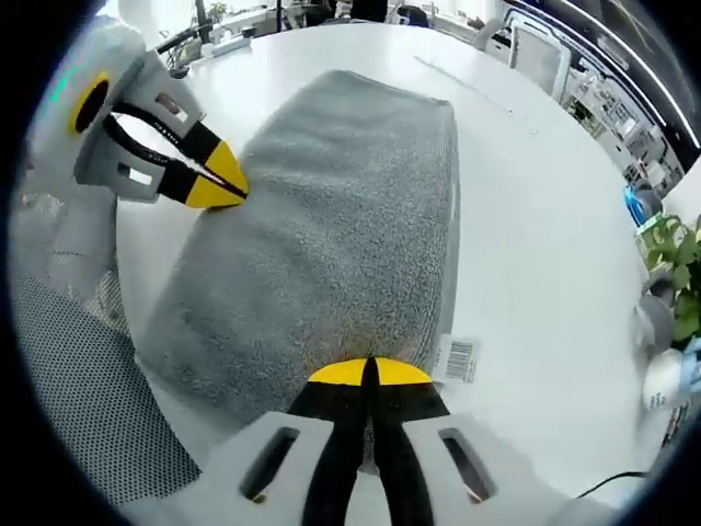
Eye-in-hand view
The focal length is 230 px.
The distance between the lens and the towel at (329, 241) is 0.142 meters.
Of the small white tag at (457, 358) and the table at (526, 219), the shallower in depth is the small white tag.
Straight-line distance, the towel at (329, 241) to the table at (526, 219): 0.185 meters.
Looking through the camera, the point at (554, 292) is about 0.153 meters away.
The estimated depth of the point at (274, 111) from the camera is 0.210 meters.
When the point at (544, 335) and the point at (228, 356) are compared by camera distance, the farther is the point at (544, 335).
